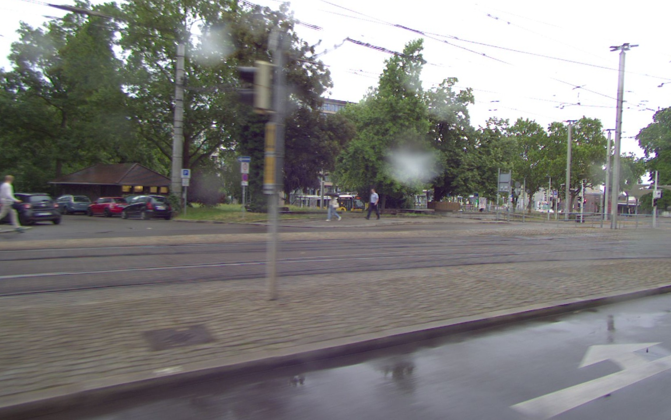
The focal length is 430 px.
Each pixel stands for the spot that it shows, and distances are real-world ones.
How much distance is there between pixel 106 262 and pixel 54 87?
4324 centimetres

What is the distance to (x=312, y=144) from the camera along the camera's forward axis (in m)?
28.2

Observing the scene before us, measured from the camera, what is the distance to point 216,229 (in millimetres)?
13666

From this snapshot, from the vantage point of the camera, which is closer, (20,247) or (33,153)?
(20,247)

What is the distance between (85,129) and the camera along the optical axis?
39291 mm

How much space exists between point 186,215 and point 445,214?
731 inches

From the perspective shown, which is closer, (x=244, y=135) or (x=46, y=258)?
(x=46, y=258)

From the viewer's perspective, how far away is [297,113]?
27056mm

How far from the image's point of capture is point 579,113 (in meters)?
63.9

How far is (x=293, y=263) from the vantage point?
7.91 metres

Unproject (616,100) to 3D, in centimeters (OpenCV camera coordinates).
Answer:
(1842, -687, 2814)

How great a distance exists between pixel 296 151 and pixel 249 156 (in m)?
9.21

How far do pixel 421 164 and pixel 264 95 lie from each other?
31.5 m

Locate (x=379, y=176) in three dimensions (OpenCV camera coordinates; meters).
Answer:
(3.28, -2.38, 32.19)

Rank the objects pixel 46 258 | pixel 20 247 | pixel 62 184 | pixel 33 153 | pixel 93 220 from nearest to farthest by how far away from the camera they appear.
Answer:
pixel 46 258 → pixel 20 247 → pixel 93 220 → pixel 62 184 → pixel 33 153

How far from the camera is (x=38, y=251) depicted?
28.5 ft

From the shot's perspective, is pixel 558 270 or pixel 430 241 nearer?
pixel 558 270

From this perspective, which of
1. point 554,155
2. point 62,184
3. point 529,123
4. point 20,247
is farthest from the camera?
point 529,123

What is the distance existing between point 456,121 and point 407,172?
13842 millimetres

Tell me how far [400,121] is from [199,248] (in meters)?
25.6

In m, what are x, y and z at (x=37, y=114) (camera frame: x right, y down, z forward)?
(-29.25, -8.96, 42.02)

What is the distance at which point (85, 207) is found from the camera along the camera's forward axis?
31.6m

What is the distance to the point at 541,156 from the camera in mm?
64180
